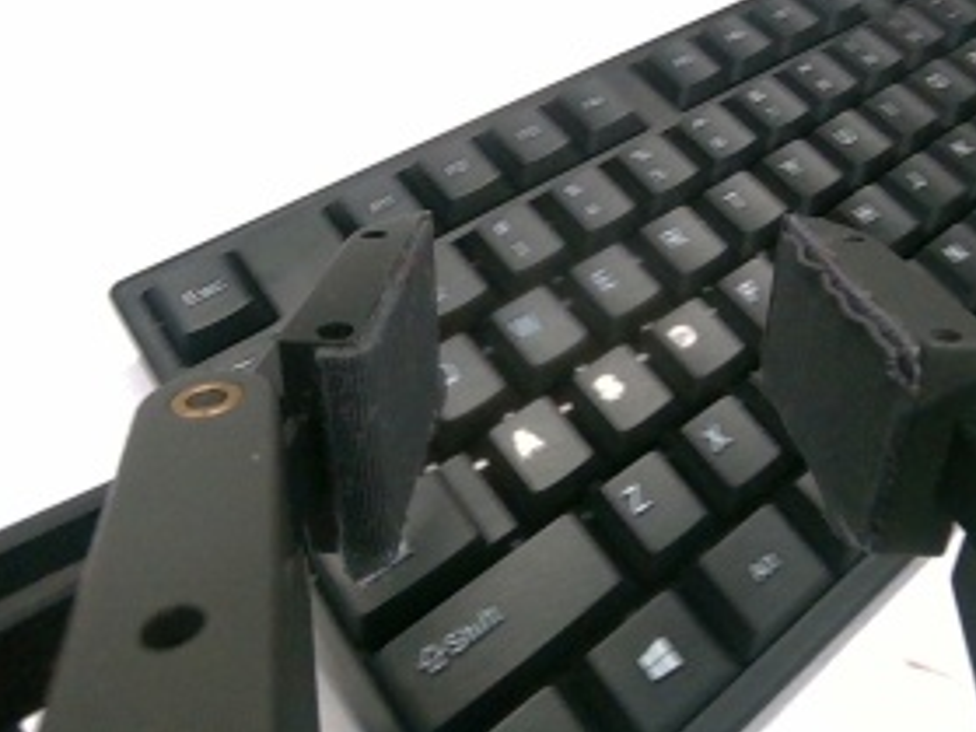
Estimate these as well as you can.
To get to the keyboard near (x=970, y=92), must the Shift key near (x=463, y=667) move right or left in the picture? Answer: right
Relative to the camera, is the keyboard near (x=970, y=92) closer or farther than the Shift key? Answer: farther
In the image, should the Shift key move up or down to reach the keyboard near (x=970, y=92)? Answer: up
Looking at the gripper camera image, is the Shift key narrower than 3cm? Write 1 for yes and 0 for no. Answer: 1
